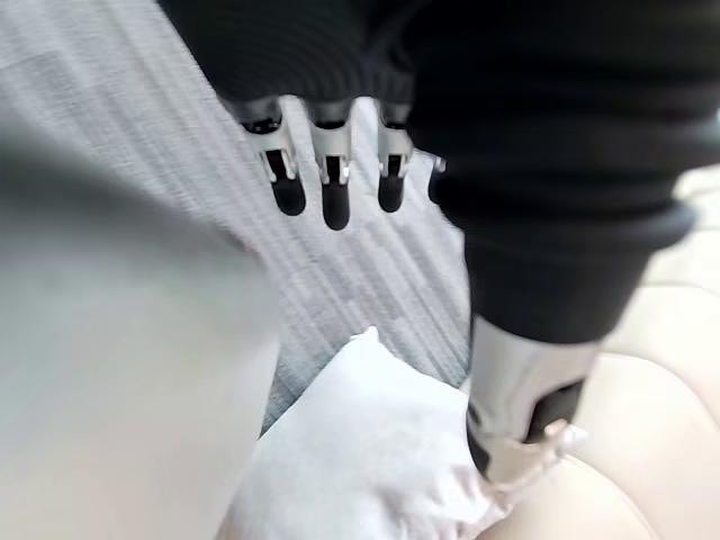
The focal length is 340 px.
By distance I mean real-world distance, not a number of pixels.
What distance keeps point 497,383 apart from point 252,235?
52.0 cm

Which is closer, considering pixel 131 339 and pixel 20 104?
pixel 131 339

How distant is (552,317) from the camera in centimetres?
6.5

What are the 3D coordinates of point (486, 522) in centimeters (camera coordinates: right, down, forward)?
(10.5, 21.8, 30.7)

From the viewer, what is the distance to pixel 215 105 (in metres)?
0.535

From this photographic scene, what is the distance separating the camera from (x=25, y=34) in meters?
0.436

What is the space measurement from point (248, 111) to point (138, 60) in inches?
21.85

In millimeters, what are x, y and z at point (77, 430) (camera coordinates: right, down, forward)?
(-109, 56, 127)

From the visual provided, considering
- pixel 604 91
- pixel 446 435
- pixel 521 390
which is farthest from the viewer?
pixel 446 435

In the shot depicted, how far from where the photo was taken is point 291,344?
21.89 inches

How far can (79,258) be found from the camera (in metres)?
0.136

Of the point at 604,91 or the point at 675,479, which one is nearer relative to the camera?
the point at 604,91

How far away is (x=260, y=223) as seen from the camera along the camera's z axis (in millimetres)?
551

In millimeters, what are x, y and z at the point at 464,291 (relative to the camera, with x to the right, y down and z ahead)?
(204, 27, 735)

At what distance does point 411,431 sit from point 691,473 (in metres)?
0.319

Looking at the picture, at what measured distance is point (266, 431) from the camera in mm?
524

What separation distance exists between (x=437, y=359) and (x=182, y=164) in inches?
22.01

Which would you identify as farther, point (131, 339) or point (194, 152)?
point (194, 152)

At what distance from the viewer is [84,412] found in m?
0.130

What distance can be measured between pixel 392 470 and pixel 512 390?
0.329 m

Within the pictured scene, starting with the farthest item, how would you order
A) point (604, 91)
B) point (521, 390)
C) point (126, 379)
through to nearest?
point (126, 379) → point (521, 390) → point (604, 91)

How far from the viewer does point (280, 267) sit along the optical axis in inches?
22.03

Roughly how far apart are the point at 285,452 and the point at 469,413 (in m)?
0.425
